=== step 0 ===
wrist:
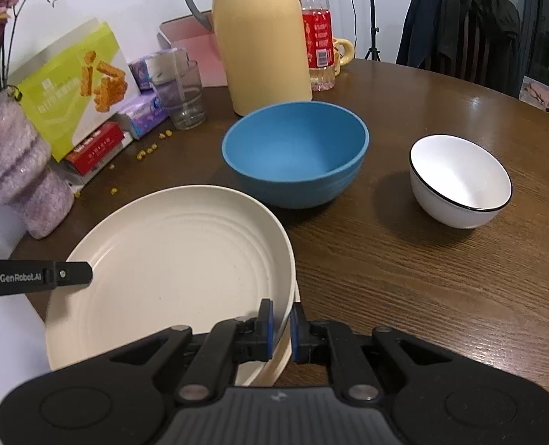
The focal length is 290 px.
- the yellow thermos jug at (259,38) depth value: 34.3 cm
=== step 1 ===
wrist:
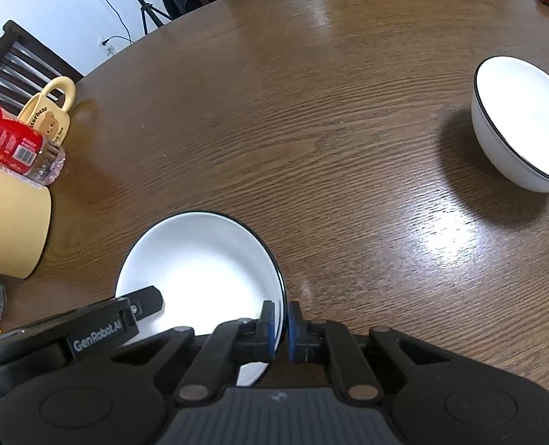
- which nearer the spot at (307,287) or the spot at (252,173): the spot at (307,287)
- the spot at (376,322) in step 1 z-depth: 17.3 cm
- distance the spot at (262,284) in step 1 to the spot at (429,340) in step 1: 11.8 cm
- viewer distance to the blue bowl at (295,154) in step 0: 34.4 cm
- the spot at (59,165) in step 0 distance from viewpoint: 41.0 cm
